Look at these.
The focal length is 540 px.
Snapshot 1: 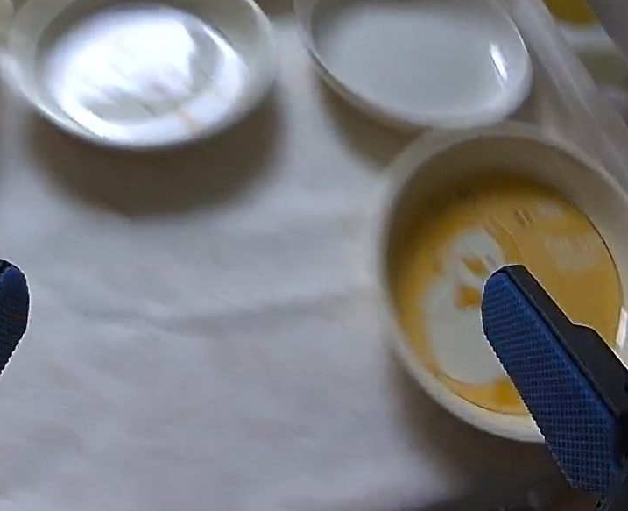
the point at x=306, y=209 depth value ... 33.5 cm
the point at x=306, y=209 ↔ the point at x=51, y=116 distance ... 17.4 cm
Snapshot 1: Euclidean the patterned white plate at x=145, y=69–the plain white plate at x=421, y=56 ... 22.2 cm
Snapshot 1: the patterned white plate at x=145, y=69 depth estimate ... 36.4 cm
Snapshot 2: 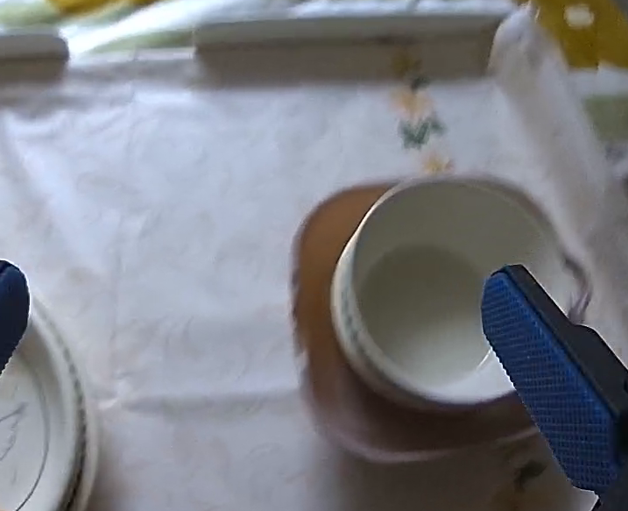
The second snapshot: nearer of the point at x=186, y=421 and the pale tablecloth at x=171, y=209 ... the point at x=186, y=421
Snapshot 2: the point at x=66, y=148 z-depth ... 36.7 cm
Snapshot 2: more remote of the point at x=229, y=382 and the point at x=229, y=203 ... the point at x=229, y=203
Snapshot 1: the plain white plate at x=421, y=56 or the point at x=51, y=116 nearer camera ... the point at x=51, y=116
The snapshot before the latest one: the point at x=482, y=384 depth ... 28.8 cm
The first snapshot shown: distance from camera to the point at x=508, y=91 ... 39.4 cm
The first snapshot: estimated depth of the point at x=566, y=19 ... 77.5 cm
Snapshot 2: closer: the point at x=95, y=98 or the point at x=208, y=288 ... the point at x=208, y=288
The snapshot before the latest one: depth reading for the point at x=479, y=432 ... 28.9 cm
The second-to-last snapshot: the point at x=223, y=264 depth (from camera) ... 31.0 cm
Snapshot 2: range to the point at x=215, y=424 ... 29.1 cm
